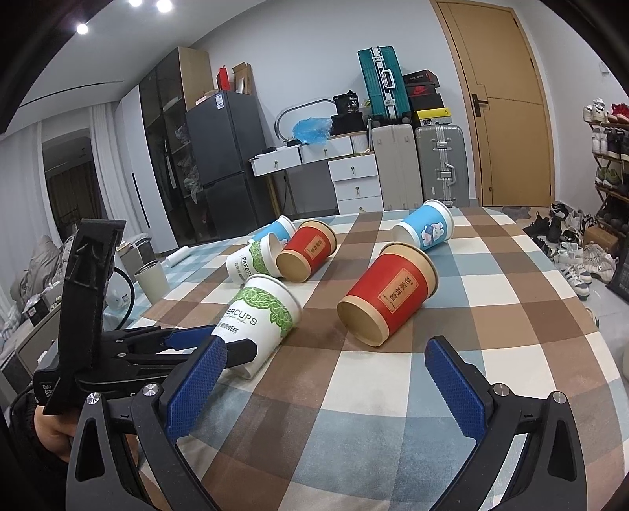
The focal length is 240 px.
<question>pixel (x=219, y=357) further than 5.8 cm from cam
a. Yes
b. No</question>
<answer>a</answer>
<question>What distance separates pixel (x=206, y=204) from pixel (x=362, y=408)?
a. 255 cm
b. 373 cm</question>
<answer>a</answer>
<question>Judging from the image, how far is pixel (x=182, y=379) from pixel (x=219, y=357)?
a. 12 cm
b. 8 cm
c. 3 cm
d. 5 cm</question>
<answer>c</answer>
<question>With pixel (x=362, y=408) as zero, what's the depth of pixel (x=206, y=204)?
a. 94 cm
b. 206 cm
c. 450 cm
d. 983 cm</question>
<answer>b</answer>
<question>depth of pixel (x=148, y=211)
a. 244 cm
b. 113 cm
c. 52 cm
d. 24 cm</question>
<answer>a</answer>
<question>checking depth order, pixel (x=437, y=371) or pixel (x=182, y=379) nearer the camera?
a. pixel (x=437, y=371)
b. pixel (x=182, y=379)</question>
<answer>b</answer>
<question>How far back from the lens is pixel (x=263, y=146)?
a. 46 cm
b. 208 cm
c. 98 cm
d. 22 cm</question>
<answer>b</answer>
